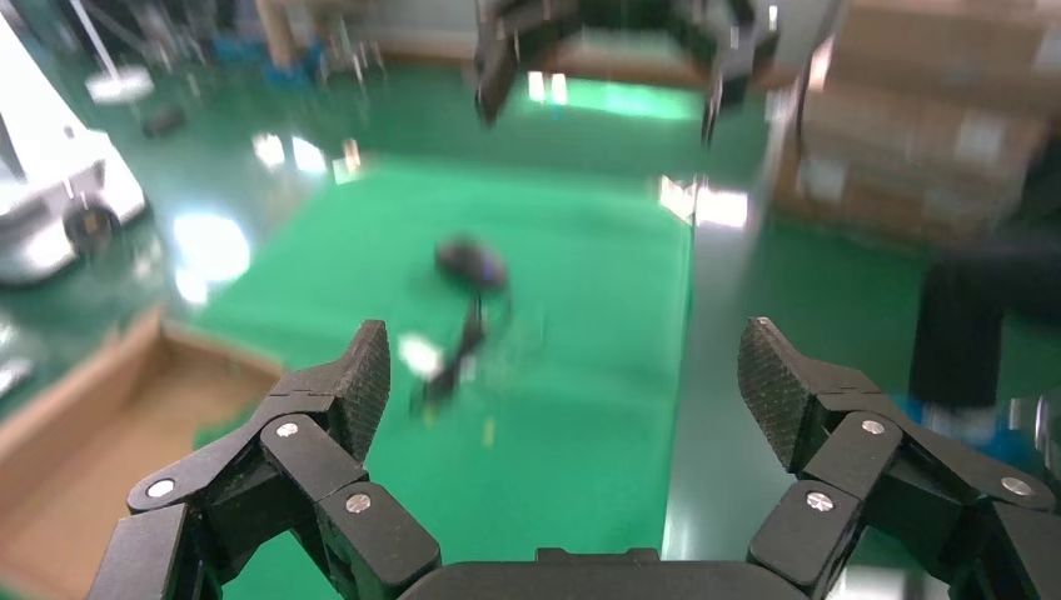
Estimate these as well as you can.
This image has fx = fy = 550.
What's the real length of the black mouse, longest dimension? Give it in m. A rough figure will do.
The object referred to as the black mouse is roughly 0.09 m long.

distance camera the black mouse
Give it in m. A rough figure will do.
From where the picture was taken, the black mouse is about 0.65 m away.

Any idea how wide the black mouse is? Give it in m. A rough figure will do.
The span of the black mouse from edge to edge is 0.05 m.

